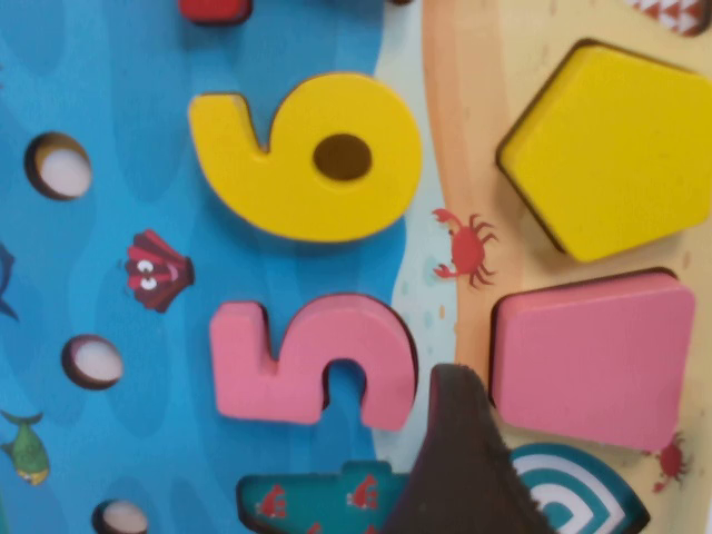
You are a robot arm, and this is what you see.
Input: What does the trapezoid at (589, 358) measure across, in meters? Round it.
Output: 0.03 meters.
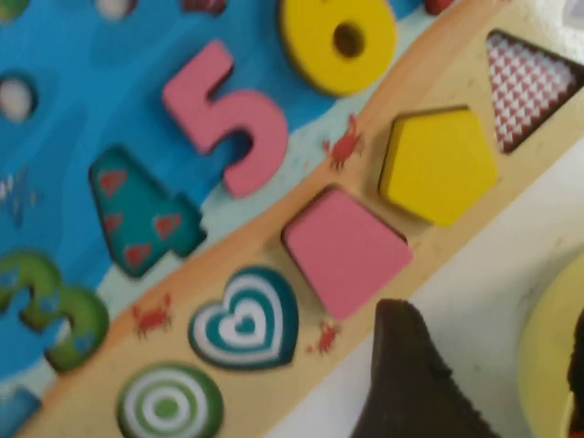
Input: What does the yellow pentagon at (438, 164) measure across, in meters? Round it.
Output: 0.04 meters.
